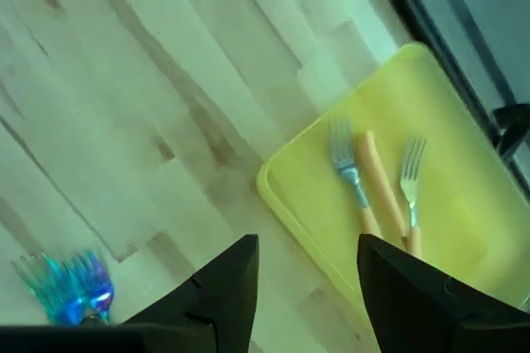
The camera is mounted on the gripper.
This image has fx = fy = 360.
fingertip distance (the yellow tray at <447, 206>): 12.6 inches.
